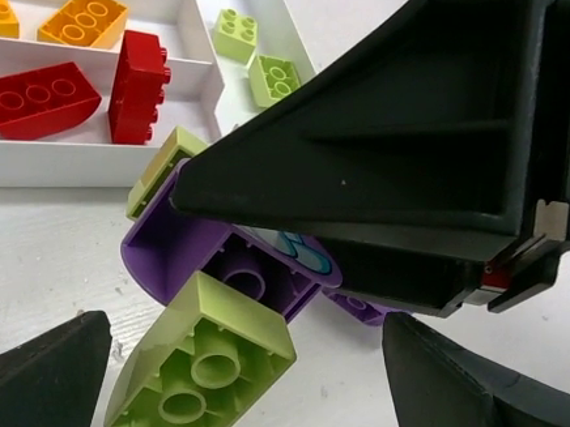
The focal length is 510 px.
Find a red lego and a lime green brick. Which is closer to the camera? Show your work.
Red lego: pixel (35, 103), depth ≈ 28.4 cm
Lime green brick: pixel (218, 347), depth ≈ 12.9 cm
Compare the depths: 12.9 < 28.4
Closer: lime green brick
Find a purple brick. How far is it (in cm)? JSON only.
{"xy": [276, 269], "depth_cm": 15.7}
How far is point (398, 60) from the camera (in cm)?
12.8
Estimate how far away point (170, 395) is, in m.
0.134
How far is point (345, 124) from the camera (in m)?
0.126
